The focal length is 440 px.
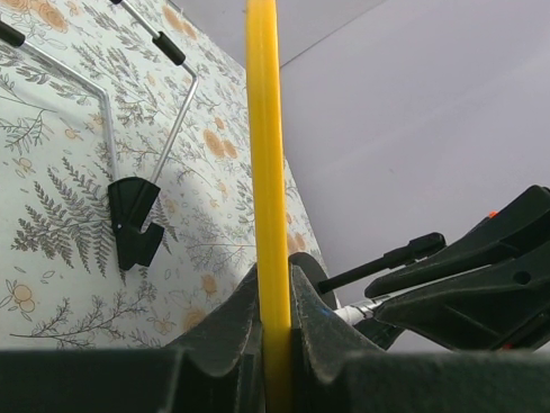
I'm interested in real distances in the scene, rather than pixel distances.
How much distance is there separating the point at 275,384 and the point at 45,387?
6.5cm

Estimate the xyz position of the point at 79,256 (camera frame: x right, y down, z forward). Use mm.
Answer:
(-129, 33, 292)

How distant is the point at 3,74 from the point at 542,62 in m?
0.70

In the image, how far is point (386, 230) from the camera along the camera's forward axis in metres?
0.73

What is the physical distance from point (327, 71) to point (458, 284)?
0.67 metres

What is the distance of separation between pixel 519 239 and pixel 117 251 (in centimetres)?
26.9

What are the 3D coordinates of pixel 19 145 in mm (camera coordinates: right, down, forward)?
(-167, -40, 291)

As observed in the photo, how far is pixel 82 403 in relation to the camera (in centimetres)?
3.1

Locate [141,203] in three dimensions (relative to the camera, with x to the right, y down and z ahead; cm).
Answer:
(-9.9, -0.2, 32.9)

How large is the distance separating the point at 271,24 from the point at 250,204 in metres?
0.48

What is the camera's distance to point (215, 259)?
0.43 m

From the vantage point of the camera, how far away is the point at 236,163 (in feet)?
1.92

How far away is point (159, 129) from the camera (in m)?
0.45

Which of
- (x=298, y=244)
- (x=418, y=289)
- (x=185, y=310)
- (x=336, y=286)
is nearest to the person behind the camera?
(x=418, y=289)

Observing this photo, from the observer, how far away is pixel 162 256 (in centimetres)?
36.8

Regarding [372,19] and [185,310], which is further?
[372,19]

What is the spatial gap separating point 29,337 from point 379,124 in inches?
25.79

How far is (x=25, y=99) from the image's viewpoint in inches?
12.41

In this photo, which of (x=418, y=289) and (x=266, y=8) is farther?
(x=418, y=289)

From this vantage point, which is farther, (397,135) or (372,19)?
(372,19)

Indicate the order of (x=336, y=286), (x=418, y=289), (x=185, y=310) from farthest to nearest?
1. (x=336, y=286)
2. (x=185, y=310)
3. (x=418, y=289)

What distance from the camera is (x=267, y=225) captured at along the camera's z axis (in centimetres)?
9.2

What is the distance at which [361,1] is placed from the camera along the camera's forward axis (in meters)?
0.80
